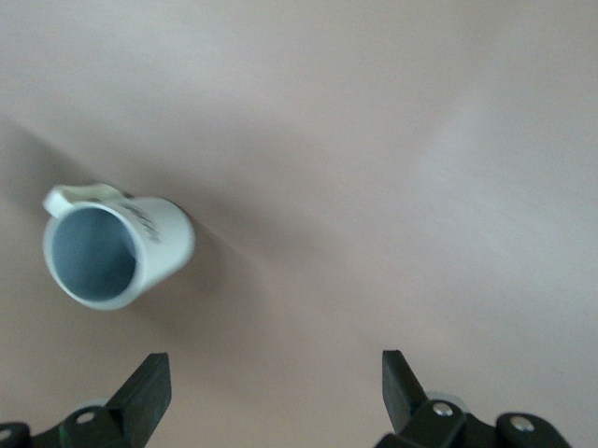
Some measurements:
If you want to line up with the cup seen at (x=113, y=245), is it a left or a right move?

Left

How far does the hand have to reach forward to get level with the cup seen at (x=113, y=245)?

Roughly 0.17 m

